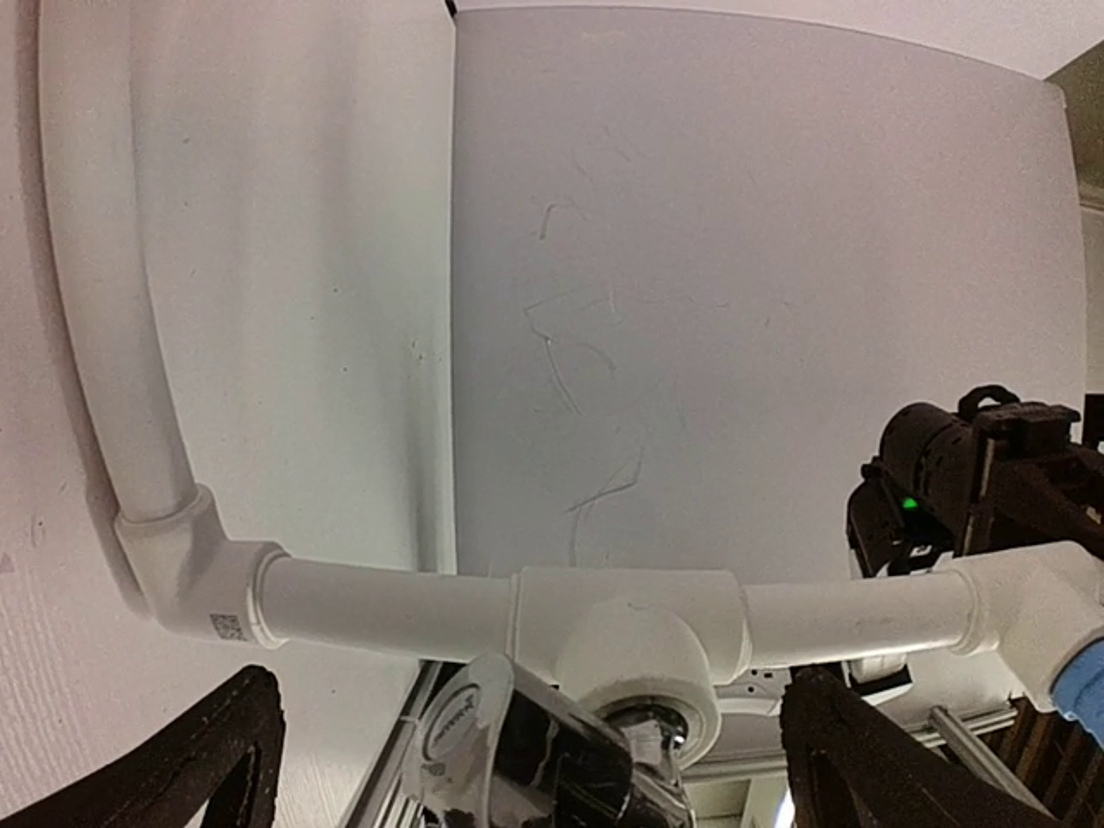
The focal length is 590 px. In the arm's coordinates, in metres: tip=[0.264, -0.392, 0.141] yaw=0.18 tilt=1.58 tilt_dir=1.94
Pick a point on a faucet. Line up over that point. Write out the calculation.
Faucet: at (539, 763)
Spot straight below the gripper: (3, 633)
Error right in the picture: about 0.010 m
Error up in the picture: about -0.006 m
Picture right, in the arm's axes = (cos(yaw), sin(yaw)) = (cos(0.18), sin(0.18)) = (0.984, 0.179)
Picture up, in the arm's axes = (-sin(yaw), cos(yaw)) = (-0.179, 0.984)
Move = error right * picture right + error up * picture up = 0.010 * (0.984, 0.179) + (-0.006) * (-0.179, 0.984) = (0.011, -0.004) m
Target = tip + move = (0.264, -0.392) + (0.011, -0.004) = (0.275, -0.396) m
Length of the move = sqrt(0.011^2 + (-0.004)^2) = 0.012 m
Lined up before the move (within 0.02 m)? 0.012 < 0.02, so yes
